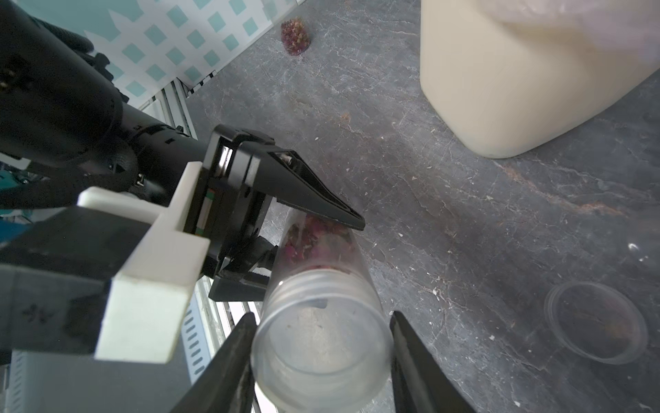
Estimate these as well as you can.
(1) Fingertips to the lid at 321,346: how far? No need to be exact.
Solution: Approximately 0.01 meters.
